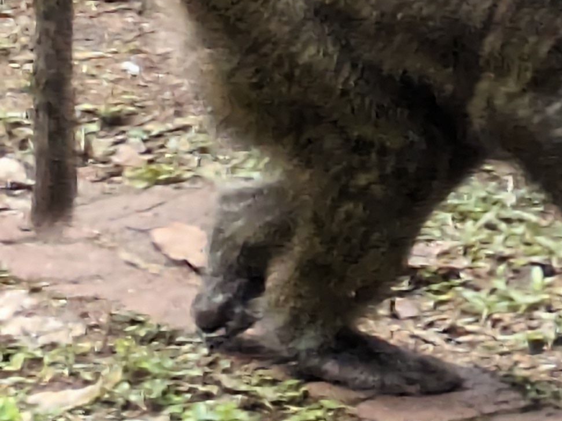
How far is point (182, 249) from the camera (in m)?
4.38
